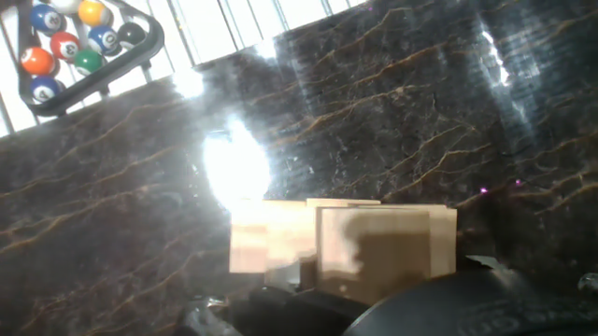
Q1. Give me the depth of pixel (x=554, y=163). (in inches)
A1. 15.9 in.

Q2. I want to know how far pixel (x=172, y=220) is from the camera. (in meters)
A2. 0.393 m.

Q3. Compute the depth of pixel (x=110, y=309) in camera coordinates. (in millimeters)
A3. 388 mm.

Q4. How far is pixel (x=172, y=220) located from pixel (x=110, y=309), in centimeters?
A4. 9.7 cm.

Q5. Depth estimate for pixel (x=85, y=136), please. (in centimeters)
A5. 39.5 cm.

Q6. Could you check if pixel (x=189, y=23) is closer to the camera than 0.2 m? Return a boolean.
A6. False

